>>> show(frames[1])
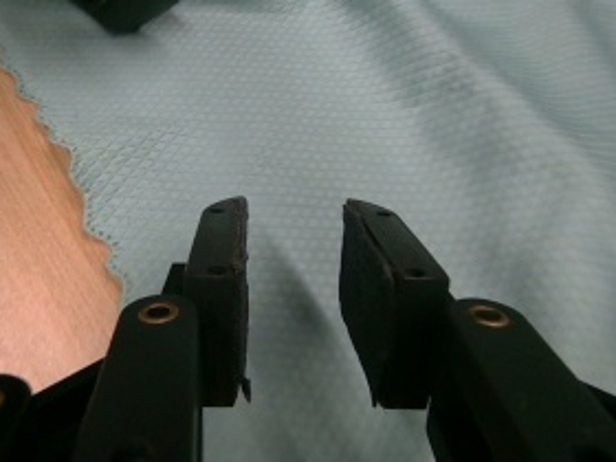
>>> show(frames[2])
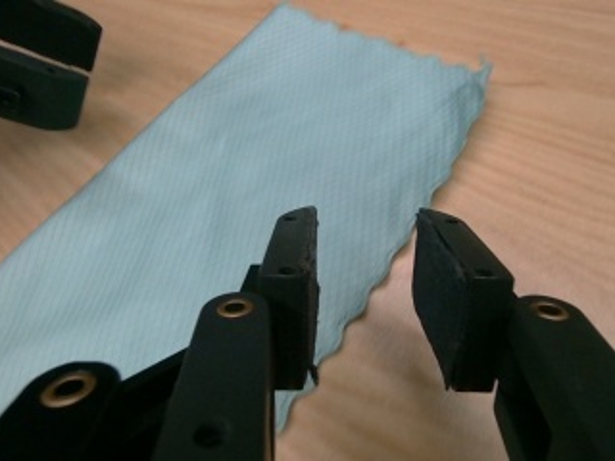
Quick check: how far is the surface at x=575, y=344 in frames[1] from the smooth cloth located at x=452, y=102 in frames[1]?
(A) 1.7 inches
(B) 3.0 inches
(B) 3.0 inches
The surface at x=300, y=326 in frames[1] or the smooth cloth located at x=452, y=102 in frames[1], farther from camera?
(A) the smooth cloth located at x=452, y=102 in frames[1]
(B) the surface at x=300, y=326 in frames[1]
(A) the smooth cloth located at x=452, y=102 in frames[1]
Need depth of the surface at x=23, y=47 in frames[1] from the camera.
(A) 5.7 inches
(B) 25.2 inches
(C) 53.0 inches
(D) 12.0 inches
(A) 5.7 inches
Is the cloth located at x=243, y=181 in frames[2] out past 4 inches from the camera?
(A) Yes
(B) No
(A) Yes
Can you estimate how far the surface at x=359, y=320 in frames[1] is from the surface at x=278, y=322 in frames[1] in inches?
0.8 inches
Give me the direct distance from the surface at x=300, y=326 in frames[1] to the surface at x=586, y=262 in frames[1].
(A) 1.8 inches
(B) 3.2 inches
(B) 3.2 inches
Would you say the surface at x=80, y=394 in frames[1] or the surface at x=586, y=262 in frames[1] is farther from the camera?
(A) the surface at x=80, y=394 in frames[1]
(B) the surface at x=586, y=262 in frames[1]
(B) the surface at x=586, y=262 in frames[1]
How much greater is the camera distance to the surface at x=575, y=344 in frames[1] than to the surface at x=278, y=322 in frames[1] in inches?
1.0 inches
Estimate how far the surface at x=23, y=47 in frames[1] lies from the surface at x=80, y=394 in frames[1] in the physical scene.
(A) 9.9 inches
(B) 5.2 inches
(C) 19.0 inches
(B) 5.2 inches
